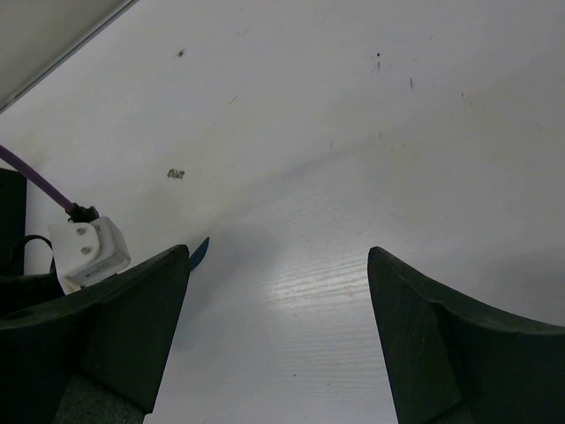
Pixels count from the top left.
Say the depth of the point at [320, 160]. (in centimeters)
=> It's about 33cm away.
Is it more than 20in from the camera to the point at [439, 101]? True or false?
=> false
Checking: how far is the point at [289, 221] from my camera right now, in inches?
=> I'd estimate 13in.
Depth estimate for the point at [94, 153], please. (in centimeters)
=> Roughly 52cm.
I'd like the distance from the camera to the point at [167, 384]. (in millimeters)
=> 378mm.
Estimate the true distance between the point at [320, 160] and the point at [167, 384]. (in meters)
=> Around 0.29m, point to point.
